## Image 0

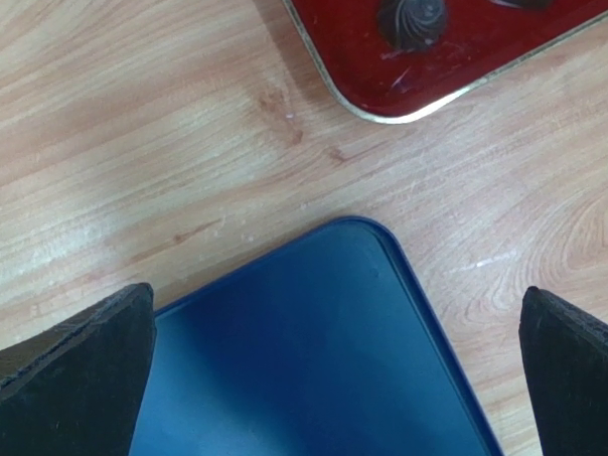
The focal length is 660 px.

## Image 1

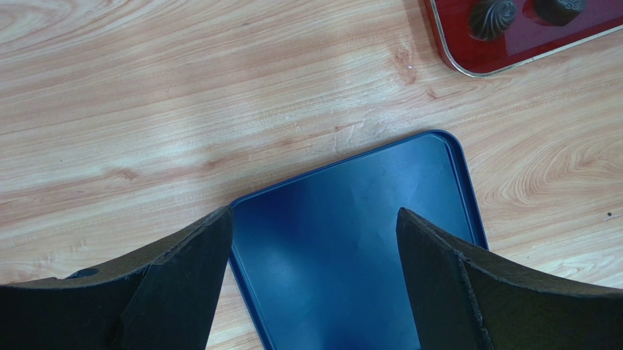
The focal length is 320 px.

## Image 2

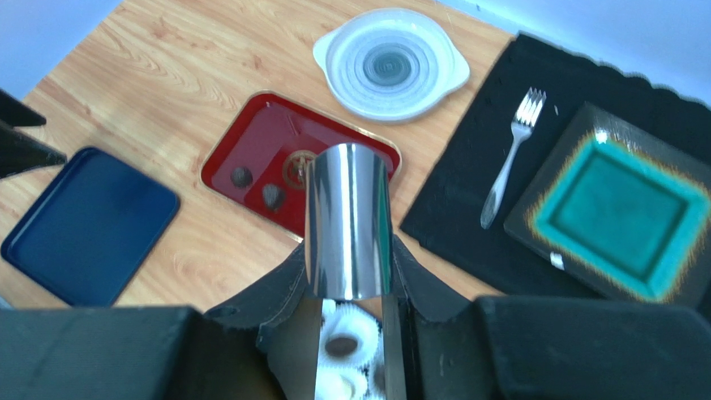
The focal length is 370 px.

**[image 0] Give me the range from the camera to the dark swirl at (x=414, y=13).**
Roughly 0.266 m.

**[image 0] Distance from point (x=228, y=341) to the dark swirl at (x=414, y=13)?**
Approximately 0.159 m.

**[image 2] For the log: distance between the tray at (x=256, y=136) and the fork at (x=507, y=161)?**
My estimate is 0.342 m.

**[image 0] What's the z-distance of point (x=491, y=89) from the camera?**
Point (x=491, y=89) sits about 0.293 m away.

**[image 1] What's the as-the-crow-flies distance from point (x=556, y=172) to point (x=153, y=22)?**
0.325 m

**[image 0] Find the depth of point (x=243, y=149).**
Around 0.281 m.

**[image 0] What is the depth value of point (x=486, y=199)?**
Roughly 0.296 m from the viewpoint.

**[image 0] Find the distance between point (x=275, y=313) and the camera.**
That's 0.287 m.

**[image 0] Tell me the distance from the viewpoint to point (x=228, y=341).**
I'd estimate 0.285 m.

